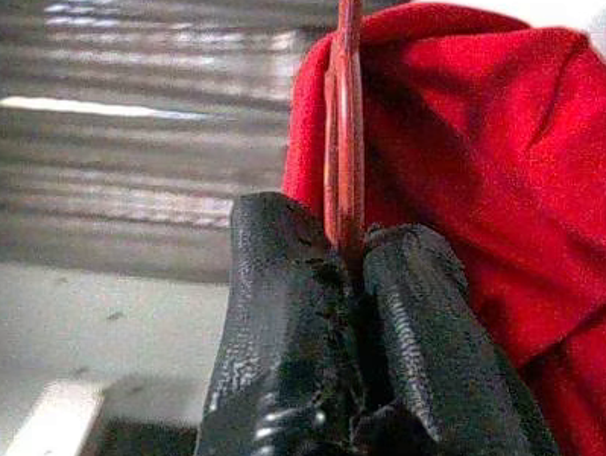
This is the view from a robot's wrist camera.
Depth estimate for the surface at x=574, y=161, please. I need it in millimetres. A rough figure will do. Write numbers in words. -> One hundred sixty-five millimetres.
Roughly how much farther back than the surface at x=257, y=219 is the surface at x=435, y=70? I need it in millimetres. A rough figure will do. Write numbers in words. -> Eighty-two millimetres.
Looking at this photo, what's the depth of the surface at x=539, y=134? I need it in millimetres. A rough figure will do. Write numbers in words. -> One hundred seventy millimetres.
Which has the larger depth value, the surface at x=363, y=423 or the surface at x=462, y=120? -> The surface at x=462, y=120.
